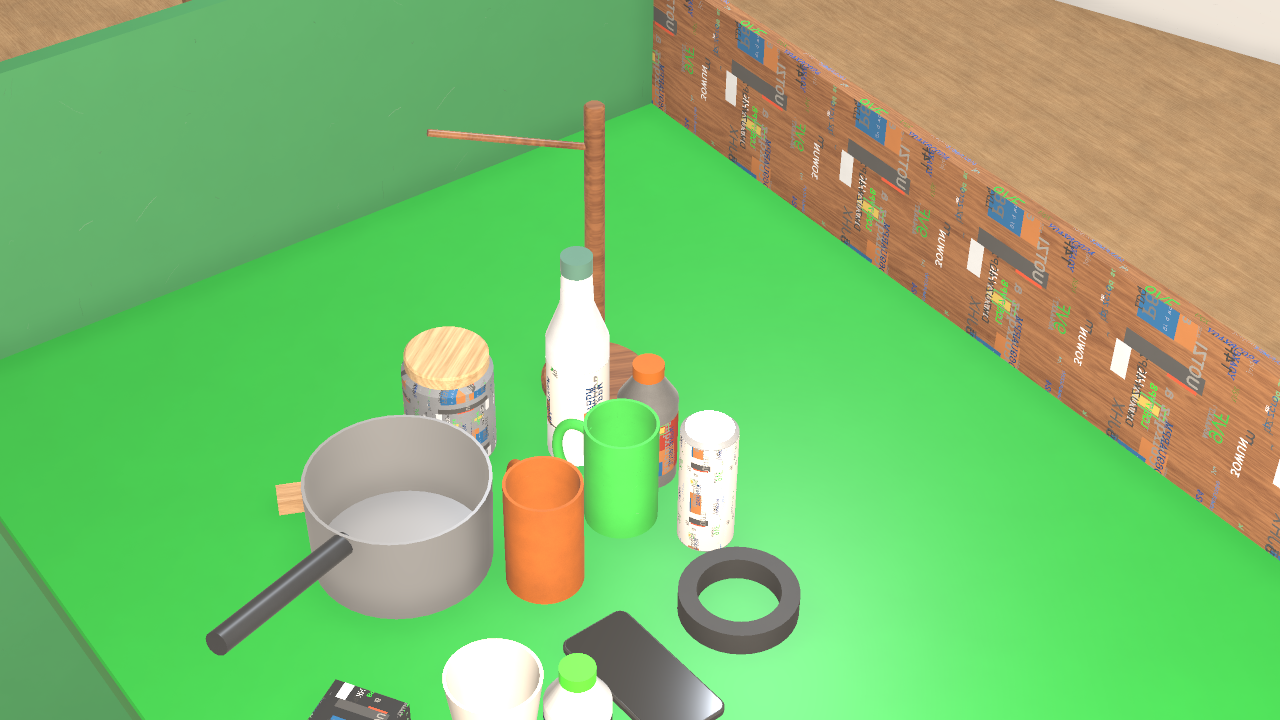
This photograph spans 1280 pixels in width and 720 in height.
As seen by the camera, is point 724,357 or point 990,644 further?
point 724,357

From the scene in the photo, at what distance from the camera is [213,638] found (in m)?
1.604

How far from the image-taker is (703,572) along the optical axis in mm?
1800

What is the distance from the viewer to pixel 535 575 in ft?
5.832

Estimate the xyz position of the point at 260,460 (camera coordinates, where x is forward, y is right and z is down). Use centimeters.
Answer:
(194.2, -36.7, 9.7)

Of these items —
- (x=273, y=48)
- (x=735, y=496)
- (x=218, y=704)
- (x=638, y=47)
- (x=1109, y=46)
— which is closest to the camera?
(x=218, y=704)

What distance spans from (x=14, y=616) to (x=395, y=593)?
695 millimetres

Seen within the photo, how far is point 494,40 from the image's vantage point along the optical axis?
2235mm

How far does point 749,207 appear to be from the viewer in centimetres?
227.8

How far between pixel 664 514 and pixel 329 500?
12.30 inches

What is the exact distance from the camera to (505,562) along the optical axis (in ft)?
5.932

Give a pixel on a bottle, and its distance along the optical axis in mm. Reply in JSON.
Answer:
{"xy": [575, 352], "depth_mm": 1852}

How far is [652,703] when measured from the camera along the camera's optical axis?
170.2 centimetres

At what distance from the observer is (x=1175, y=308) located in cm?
184.3

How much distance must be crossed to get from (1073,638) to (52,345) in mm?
1066

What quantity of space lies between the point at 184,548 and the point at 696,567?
47.2 cm

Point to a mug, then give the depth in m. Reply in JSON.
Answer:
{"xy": [543, 534], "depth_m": 1.744}

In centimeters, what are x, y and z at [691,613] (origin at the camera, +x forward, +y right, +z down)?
(176.1, 4.5, 22.2)

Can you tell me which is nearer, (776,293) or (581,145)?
(581,145)
